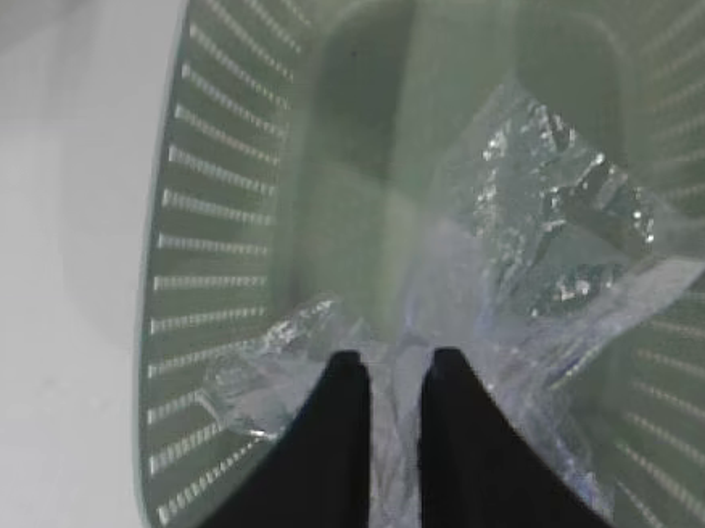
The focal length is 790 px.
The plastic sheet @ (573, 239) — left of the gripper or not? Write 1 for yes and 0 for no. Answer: 0
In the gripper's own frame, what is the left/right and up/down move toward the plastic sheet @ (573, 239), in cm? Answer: It's 6.6 cm right and 5.0 cm down in the gripper's frame.
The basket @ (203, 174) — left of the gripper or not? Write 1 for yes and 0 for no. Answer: 1
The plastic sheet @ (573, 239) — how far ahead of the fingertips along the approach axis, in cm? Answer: It's 14.5 cm.
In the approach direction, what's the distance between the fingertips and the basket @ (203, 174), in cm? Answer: Approx. 12.1 cm.
